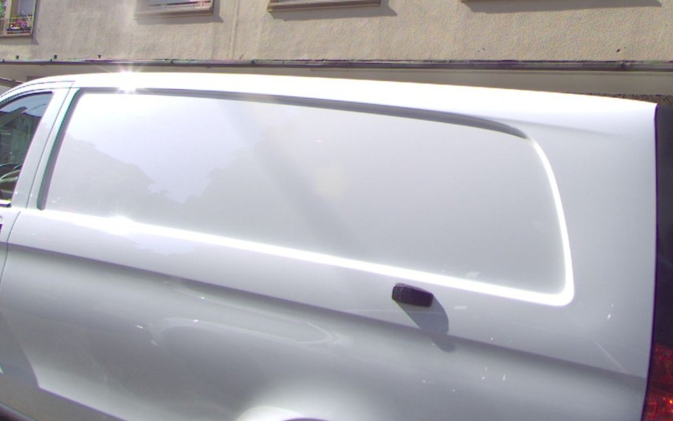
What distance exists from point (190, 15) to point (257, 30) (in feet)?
6.20

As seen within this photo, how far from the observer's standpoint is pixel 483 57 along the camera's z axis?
8.16 meters

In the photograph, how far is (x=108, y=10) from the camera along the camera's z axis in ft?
44.2

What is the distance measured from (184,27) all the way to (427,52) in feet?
17.7

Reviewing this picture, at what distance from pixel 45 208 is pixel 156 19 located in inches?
410

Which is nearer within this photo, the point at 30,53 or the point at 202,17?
the point at 202,17

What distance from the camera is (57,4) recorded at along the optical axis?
47.9ft

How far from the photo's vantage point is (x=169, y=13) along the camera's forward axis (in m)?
12.2

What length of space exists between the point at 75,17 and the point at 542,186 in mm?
14658

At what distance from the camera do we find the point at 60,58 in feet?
47.3

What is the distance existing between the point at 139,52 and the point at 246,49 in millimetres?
2974

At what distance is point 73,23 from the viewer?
14.2m

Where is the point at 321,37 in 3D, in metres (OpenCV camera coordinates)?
(-0.22, -2.69, 9.92)

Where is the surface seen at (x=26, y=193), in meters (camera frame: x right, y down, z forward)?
(-1.40, -0.08, 2.98)

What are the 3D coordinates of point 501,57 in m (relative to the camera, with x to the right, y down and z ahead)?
(2.22, -1.97, 7.98)

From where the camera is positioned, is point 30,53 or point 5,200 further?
point 30,53

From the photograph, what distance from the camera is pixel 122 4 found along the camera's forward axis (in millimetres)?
13132

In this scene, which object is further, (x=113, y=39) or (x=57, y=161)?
(x=113, y=39)

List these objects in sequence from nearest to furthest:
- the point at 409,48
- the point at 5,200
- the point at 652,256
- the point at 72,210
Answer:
the point at 652,256
the point at 72,210
the point at 5,200
the point at 409,48

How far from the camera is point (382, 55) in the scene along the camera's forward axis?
30.1 feet

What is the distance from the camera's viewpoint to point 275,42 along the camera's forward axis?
1054cm

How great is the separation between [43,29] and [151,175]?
14265mm

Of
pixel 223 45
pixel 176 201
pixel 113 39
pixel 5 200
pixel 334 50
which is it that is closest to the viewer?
pixel 176 201
